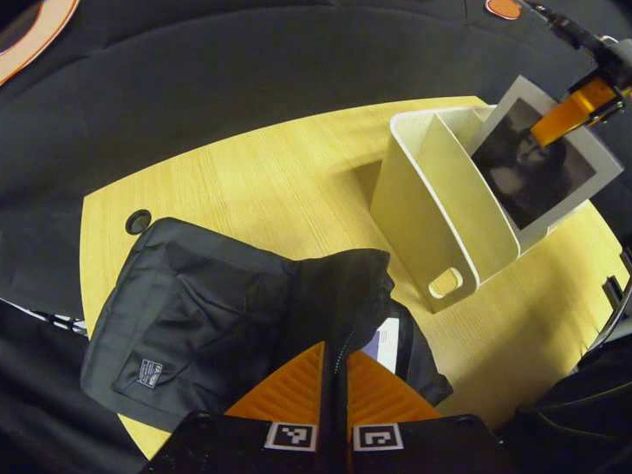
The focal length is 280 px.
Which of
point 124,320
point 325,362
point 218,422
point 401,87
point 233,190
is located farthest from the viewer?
point 401,87

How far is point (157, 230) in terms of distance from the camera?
1.078ft

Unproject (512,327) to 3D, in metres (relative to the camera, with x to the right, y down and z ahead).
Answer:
(0.327, 0.172, 0.355)

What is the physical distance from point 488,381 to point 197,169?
0.673 metres

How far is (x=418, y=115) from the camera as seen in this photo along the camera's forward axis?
0.321 meters

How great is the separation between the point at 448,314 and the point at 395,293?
0.093 m

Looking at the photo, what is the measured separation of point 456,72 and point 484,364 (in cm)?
77.3

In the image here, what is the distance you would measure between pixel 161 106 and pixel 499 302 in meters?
0.679

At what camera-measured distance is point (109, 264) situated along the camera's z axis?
1.301ft

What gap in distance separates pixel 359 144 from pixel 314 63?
21.1cm

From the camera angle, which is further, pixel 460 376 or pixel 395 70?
pixel 395 70

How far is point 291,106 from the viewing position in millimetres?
517

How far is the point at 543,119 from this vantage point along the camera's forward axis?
21.6cm

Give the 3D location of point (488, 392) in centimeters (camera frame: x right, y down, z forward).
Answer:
(26.4, 27.2, 30.3)

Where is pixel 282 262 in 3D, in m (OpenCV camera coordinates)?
(-0.044, 0.037, 0.355)

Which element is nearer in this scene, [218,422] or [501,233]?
[218,422]

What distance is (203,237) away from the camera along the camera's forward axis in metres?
0.343

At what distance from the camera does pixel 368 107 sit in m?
0.610

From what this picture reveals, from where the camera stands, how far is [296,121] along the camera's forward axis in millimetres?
574

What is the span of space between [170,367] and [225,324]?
0.314 feet

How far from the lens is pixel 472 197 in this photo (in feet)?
1.088

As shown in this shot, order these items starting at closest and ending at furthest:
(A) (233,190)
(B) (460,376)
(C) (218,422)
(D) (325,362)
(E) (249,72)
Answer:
(C) (218,422) < (D) (325,362) < (B) (460,376) < (E) (249,72) < (A) (233,190)

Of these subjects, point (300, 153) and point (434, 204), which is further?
point (300, 153)
